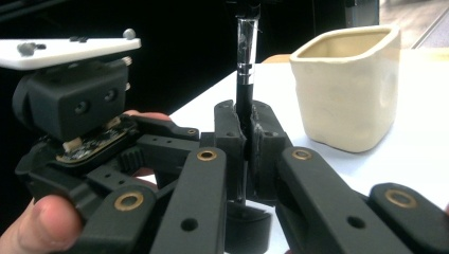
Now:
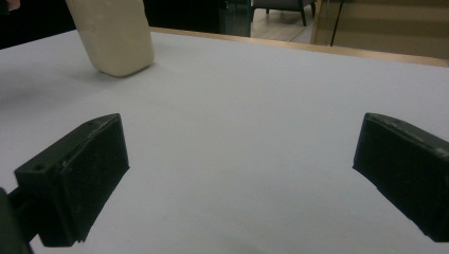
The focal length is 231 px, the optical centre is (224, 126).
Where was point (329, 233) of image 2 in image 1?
out of view
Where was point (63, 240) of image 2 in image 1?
on the gripper
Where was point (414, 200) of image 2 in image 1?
on the gripper
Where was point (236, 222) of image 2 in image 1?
out of view
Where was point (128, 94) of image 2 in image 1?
hidden
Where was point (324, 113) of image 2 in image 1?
out of view
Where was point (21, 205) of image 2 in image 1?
on the gripper
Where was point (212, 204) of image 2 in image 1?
out of view
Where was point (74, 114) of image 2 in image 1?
hidden
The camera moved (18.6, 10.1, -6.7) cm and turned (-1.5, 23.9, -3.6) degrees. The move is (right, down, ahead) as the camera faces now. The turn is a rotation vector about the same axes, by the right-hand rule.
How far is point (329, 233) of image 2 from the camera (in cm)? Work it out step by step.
In image 1: out of view, so can't triangulate
Depth ≈ 14.2 cm
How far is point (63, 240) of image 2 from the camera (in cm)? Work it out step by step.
In image 1: it moves with the camera, so can't triangulate
Depth ≈ 6.1 cm
